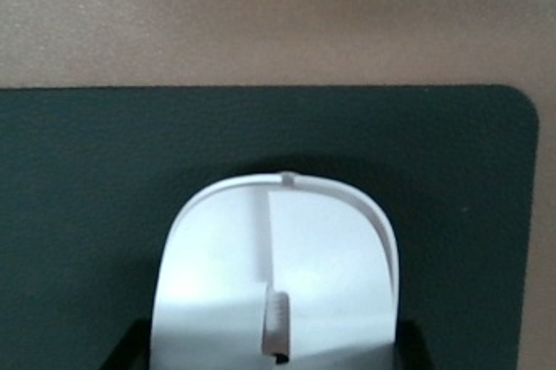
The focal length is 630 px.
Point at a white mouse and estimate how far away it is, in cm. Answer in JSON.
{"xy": [276, 258], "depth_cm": 13.3}
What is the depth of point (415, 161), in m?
0.15
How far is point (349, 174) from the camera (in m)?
0.15
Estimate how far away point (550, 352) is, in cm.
16.8
